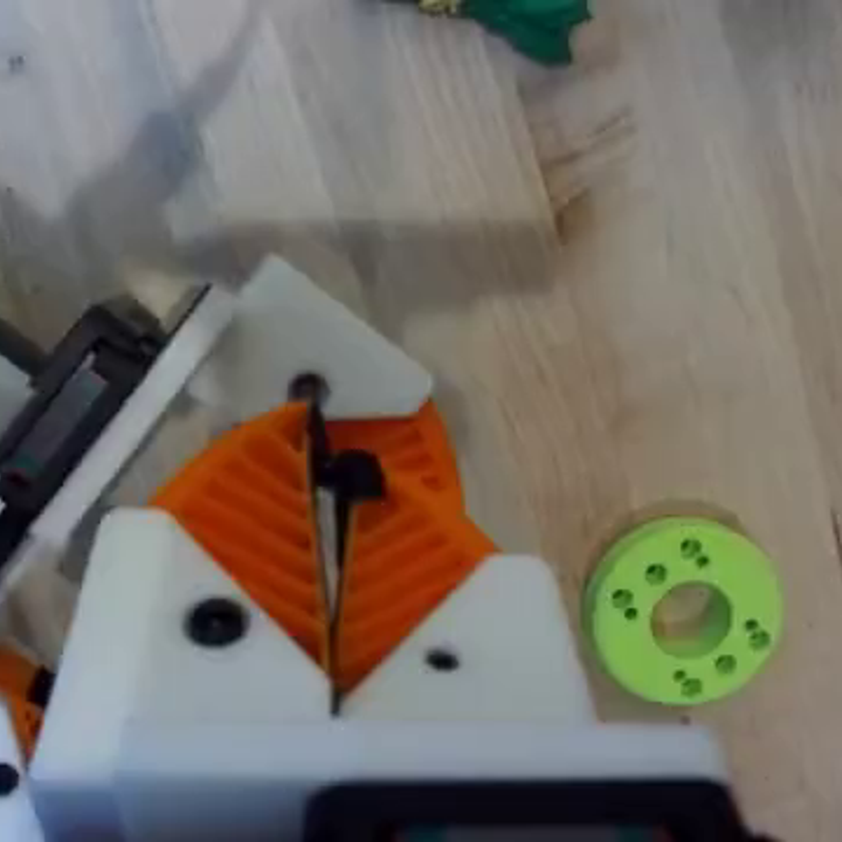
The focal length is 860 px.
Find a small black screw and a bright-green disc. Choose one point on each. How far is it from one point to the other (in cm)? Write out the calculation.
Small black screw: pixel (216, 618), depth ≈ 13.9 cm
Bright-green disc: pixel (684, 663), depth ≈ 39.5 cm
Difference across the image ≈ 20.4 cm
Depth difference = 39.5 - 13.9 = 25.6 cm
Straight-line distance = sqrt(difference across the image^2 + depth difference^2) = sqrt(20.4^2 + 25.6^2) = 32.7 cm
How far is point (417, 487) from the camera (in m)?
0.181
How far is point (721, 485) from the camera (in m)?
0.401
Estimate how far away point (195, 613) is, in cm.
13.9
